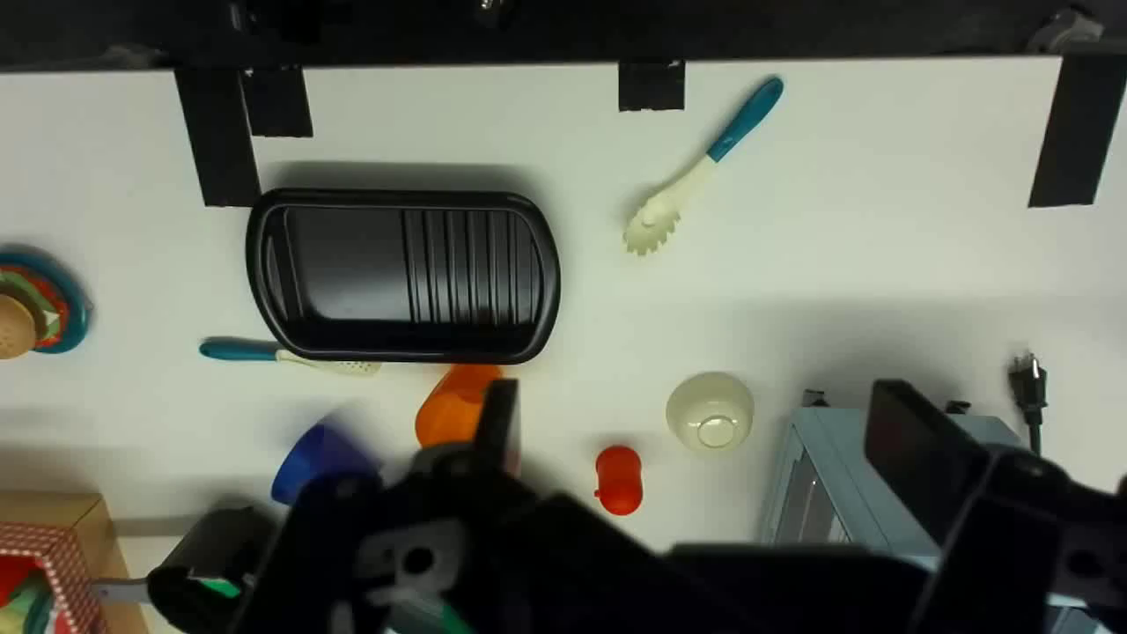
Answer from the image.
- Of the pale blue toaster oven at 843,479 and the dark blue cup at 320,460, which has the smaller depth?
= pale blue toaster oven
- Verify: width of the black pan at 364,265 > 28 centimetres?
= no
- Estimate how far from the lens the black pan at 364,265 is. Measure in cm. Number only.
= 55.4
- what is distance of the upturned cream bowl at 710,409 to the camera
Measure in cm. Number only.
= 57.6
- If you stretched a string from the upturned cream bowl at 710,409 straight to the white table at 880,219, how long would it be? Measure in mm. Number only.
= 212
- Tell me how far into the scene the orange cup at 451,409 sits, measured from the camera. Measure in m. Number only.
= 0.528
